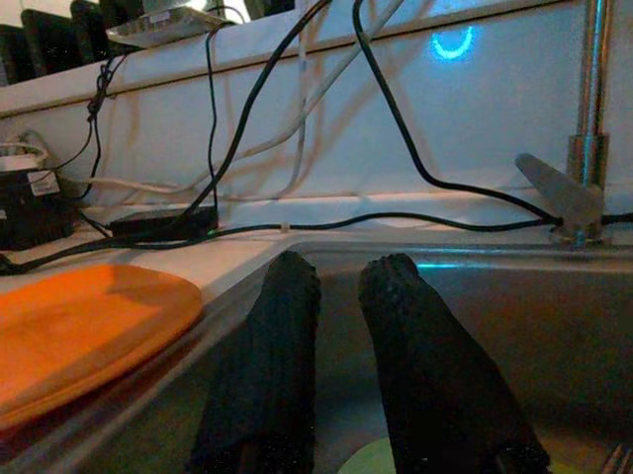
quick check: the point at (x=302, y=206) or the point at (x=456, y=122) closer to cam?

point at (x=456, y=122)

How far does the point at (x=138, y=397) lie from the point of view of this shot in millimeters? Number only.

211

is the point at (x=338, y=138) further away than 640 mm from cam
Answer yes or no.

no

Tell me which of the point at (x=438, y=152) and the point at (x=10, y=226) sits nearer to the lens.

point at (x=438, y=152)

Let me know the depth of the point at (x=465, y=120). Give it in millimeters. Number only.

381

